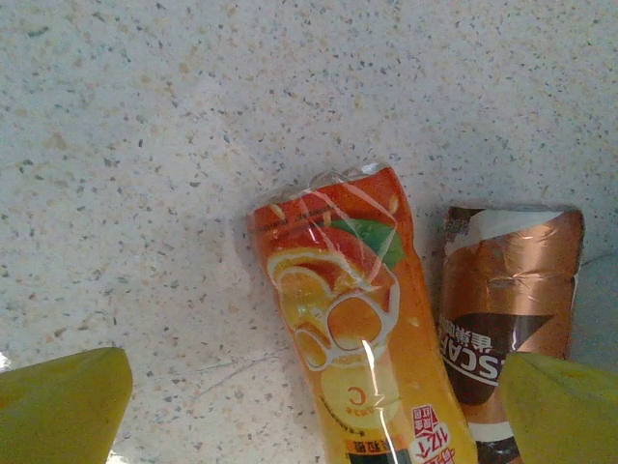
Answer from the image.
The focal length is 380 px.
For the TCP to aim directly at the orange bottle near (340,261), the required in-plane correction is 0.9 cm to the right and 0.5 cm up.
